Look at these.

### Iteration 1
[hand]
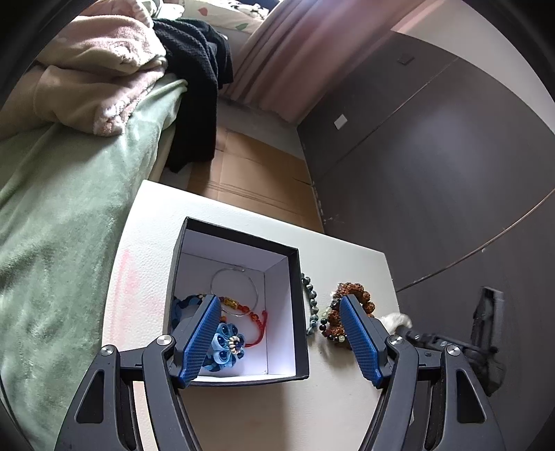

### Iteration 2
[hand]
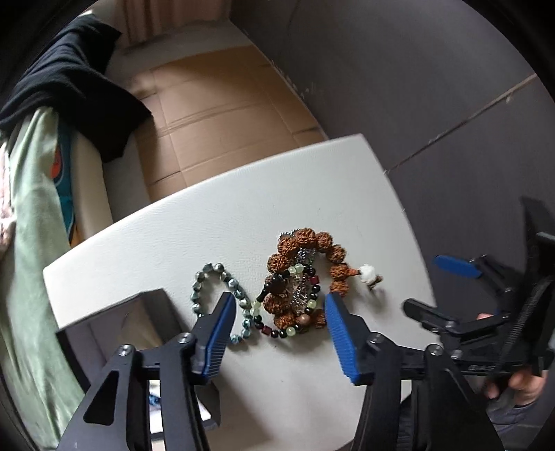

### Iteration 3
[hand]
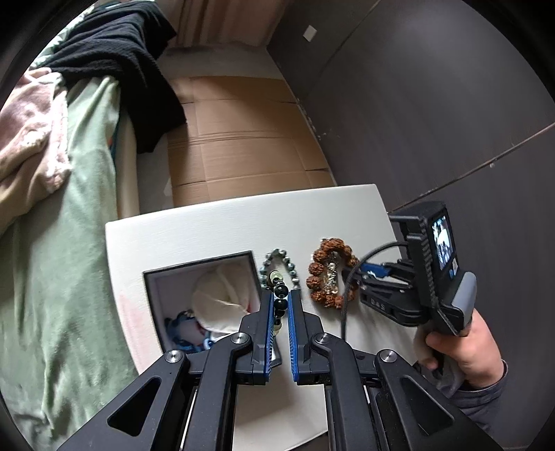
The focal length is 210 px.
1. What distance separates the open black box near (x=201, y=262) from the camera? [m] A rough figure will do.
Around 0.18 meters
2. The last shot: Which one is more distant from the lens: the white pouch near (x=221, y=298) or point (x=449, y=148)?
Point (x=449, y=148)
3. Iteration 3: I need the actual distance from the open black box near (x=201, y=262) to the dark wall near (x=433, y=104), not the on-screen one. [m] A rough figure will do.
Around 0.75 meters
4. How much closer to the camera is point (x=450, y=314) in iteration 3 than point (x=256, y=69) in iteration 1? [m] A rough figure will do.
0.90 meters
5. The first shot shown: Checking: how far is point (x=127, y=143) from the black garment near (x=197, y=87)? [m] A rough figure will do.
Around 0.34 meters
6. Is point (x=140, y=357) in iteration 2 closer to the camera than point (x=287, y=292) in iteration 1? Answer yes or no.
Yes
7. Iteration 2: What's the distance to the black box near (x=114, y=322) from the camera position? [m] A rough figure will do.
Around 0.15 meters
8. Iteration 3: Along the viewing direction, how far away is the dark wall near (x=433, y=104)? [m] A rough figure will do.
Around 0.43 meters
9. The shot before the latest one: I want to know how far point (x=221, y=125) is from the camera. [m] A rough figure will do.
Around 0.68 meters
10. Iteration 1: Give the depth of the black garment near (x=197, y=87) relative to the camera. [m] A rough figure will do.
Around 0.41 meters
